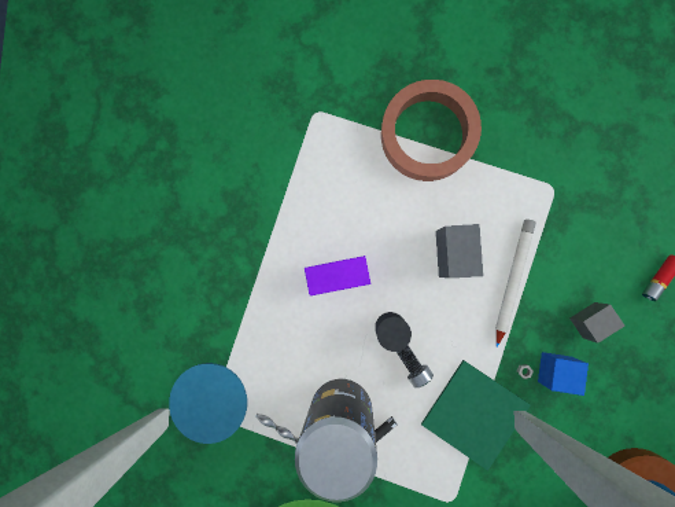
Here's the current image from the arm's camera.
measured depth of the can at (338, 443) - 32.3cm
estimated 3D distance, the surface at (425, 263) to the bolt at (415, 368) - 11.2cm
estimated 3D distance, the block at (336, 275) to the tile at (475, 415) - 20.9cm
